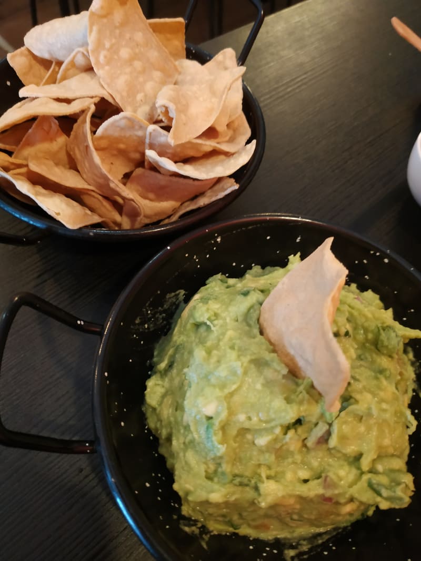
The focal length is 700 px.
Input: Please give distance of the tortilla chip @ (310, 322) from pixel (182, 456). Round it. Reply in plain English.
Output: It's about 9 centimetres.
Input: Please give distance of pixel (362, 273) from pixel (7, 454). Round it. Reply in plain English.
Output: It's about 21 centimetres.
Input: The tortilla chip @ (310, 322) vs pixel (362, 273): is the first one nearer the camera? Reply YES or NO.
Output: YES
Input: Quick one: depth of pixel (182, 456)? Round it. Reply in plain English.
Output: Roughly 33 centimetres.
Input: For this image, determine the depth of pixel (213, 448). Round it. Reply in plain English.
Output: I'd estimate 32 centimetres.
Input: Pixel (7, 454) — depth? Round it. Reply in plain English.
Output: Roughly 36 centimetres from the viewpoint.
